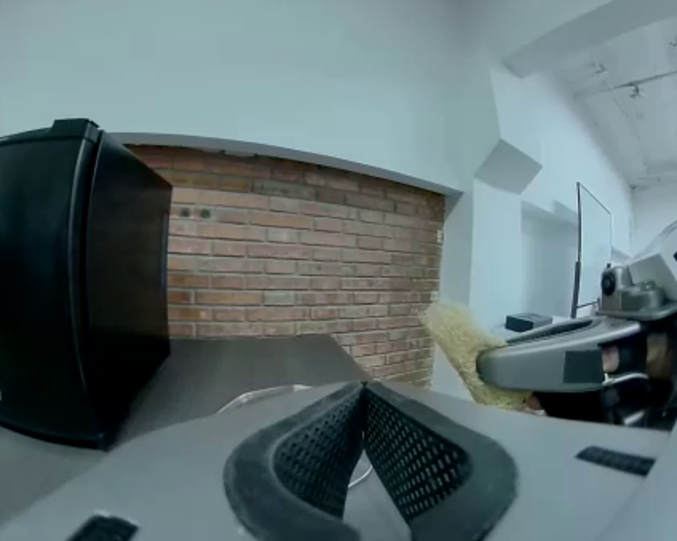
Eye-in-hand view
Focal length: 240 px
With the point at (495, 412) set to zero depth, the point at (332, 126) sits at 73 cm.
The direct distance between the point at (495, 412) and the point at (332, 126) works out to 92 cm.
The 3D distance between the point at (374, 53) and the point at (407, 45) comes to 24 cm.
The z-distance from the camera to the point at (374, 53) is 82 cm.
From the viewpoint of this photo, the point at (391, 300) is 107 cm away.
Depth-wise, of the point at (407, 45) and the point at (530, 268), the nearer is the point at (407, 45).
